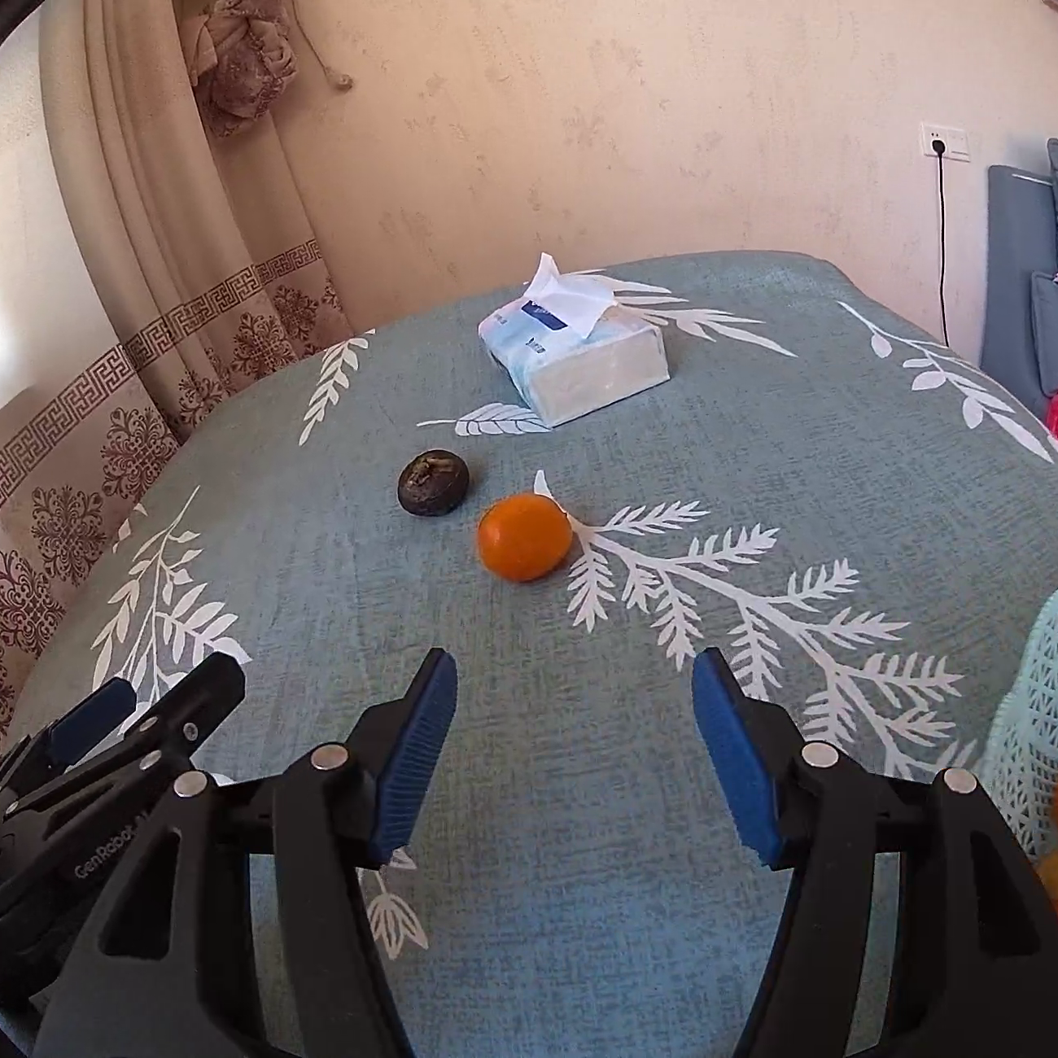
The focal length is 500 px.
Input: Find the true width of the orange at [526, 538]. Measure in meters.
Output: Around 0.044m, I'd say.
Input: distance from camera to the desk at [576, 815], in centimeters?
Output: Roughly 14.7cm.
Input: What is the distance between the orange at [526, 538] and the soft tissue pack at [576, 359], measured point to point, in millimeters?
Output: Roughly 130mm.
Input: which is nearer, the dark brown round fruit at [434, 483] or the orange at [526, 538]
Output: The orange, it seems.
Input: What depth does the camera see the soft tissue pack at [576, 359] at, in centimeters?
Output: Maybe 28.7cm.
